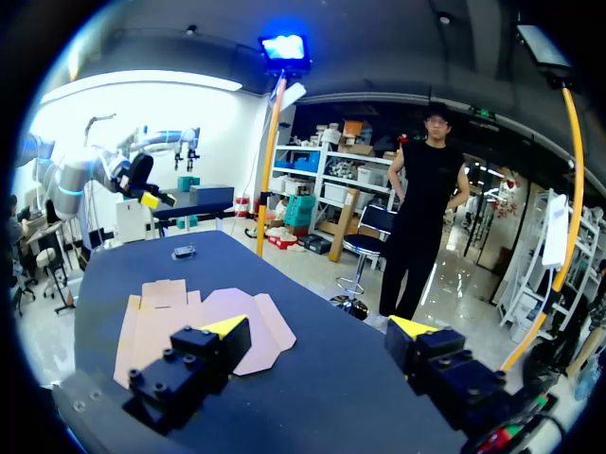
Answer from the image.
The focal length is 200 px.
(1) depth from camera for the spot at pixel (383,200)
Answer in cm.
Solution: 259 centimetres
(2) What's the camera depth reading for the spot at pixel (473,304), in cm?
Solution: 196 centimetres
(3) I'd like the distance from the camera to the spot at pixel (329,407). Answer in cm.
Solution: 25 centimetres
